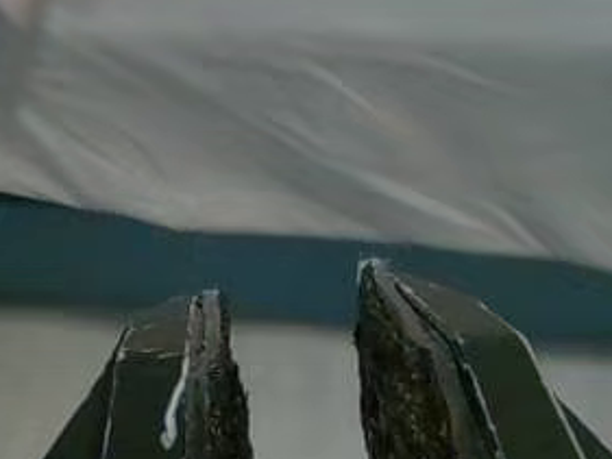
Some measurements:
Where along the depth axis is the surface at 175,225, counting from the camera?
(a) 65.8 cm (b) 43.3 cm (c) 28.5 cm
(a) 65.8 cm
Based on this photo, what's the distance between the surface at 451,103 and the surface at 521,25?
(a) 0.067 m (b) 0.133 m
(a) 0.067 m
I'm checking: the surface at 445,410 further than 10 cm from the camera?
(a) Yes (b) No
(b) No
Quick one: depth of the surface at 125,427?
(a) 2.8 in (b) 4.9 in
(a) 2.8 in
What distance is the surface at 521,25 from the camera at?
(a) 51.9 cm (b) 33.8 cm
(a) 51.9 cm
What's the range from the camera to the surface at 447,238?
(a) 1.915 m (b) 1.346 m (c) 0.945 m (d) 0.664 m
(d) 0.664 m
